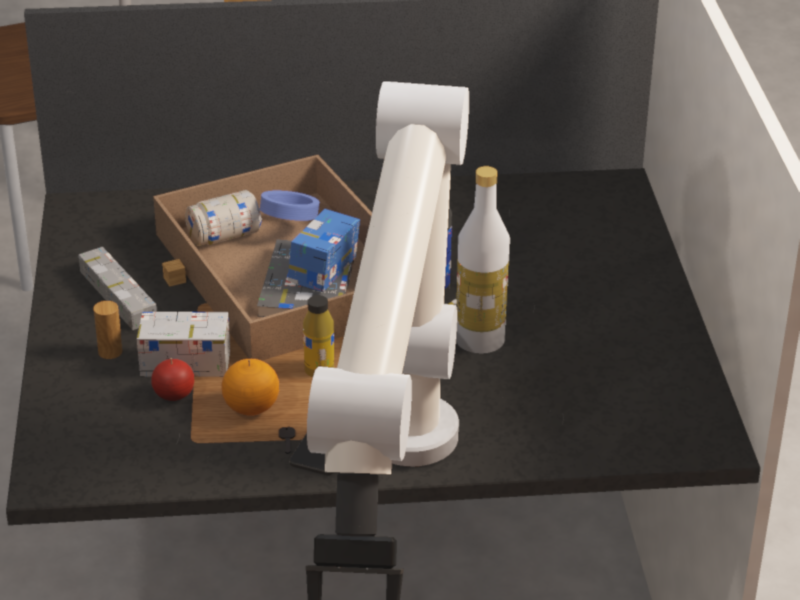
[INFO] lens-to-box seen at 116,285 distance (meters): 2.88
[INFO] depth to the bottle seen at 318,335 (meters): 2.70
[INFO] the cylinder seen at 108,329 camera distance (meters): 2.75
